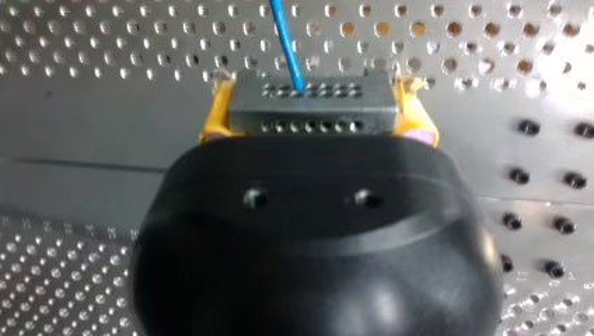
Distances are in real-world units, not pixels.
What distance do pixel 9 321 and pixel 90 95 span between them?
0.816 ft

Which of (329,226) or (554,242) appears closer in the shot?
(329,226)

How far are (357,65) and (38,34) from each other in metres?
0.23

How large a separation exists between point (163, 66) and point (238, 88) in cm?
18.5

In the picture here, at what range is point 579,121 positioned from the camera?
0.799 feet

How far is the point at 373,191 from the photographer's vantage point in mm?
78

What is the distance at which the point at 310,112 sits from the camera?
0.12 meters

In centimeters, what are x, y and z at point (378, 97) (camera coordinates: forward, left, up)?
(12.2, -2.4, 2.2)

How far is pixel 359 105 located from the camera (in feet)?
0.39

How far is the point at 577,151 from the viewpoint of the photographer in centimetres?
24.8

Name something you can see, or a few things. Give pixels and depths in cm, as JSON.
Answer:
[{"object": "grey block connector", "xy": [313, 105], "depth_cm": 11.9}]

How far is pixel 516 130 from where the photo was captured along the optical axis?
0.25m

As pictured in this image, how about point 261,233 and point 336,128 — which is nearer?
point 261,233

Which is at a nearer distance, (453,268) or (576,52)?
(453,268)

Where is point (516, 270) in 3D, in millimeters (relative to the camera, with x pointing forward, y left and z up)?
(277, -144, -65)

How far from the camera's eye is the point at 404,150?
89 mm

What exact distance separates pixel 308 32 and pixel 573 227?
0.668 ft

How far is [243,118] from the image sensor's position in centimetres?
11.9
